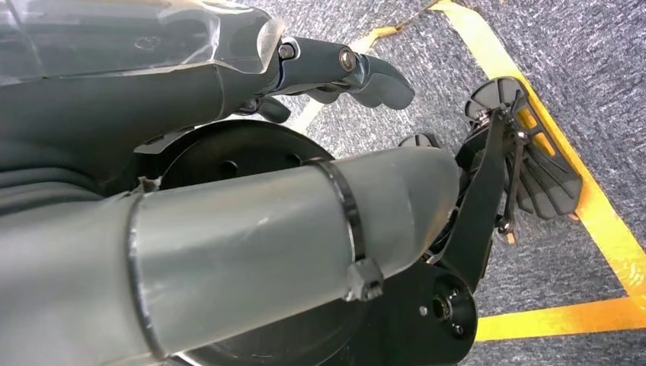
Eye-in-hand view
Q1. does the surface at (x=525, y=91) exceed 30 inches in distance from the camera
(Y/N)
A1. N

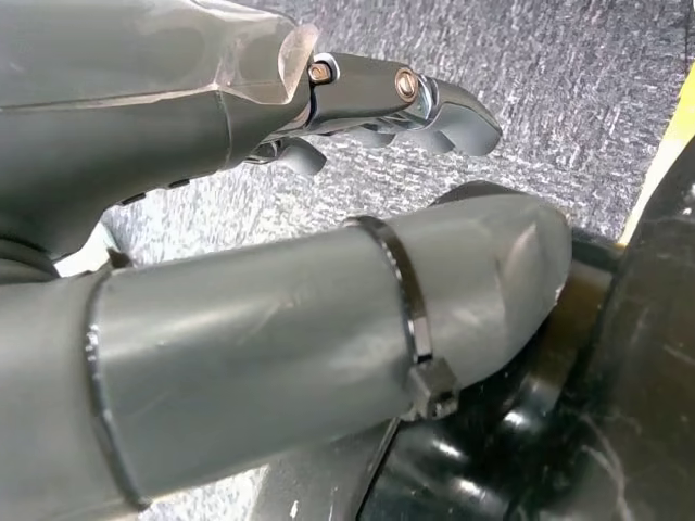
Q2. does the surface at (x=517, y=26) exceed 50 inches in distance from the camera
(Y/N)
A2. N

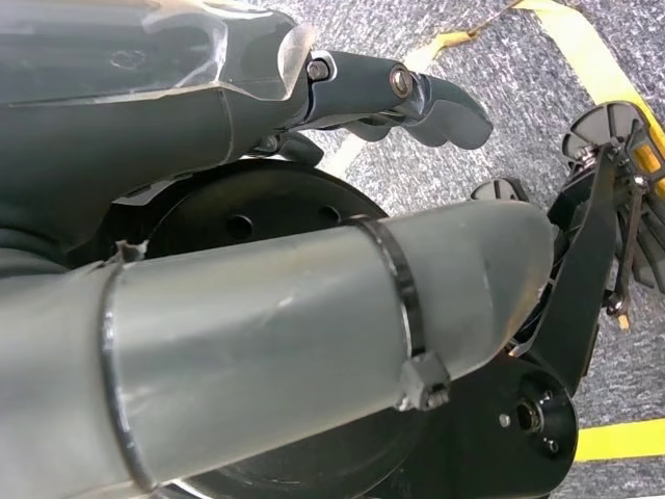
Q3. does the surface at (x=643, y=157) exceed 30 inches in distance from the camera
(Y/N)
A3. N

